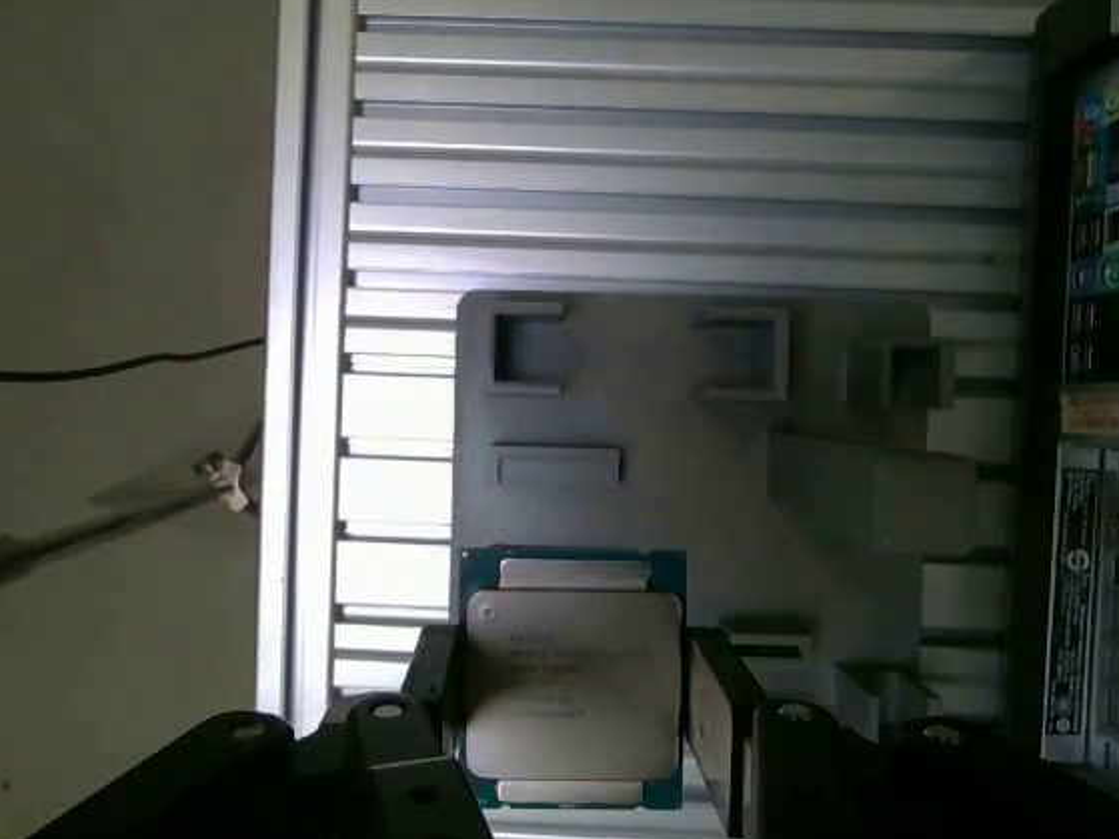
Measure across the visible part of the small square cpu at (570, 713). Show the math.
True size ~ 5.1 cm
Edge pixels: (569, 804), (572, 548)
Size in pixels = sqrt((572 - 569)**2 + (804 - 548)**2) = 256 px
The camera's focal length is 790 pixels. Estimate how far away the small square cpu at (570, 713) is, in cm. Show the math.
Depth = focal length * true size / size in pixels = 790 * 5.1 / 256 = 15.7 cm
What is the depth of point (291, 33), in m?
0.368
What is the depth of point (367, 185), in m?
0.372
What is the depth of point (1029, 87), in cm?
35.9
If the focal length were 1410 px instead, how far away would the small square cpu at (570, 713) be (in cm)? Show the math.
Depth = focal length * true size / size in pixels = 1410 * 5.1 / 256 = 28.1 cm
